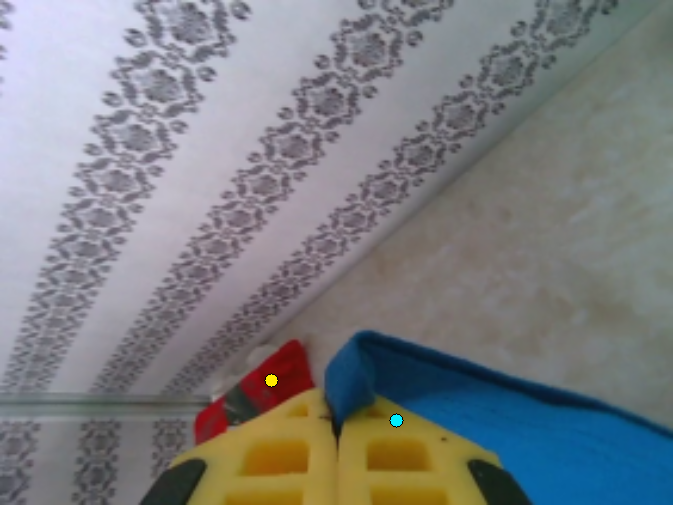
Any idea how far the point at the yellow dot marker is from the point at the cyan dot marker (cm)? 58.5 centimetres
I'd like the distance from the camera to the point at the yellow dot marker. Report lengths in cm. 62.9 centimetres
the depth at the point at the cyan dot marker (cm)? 7.6 centimetres
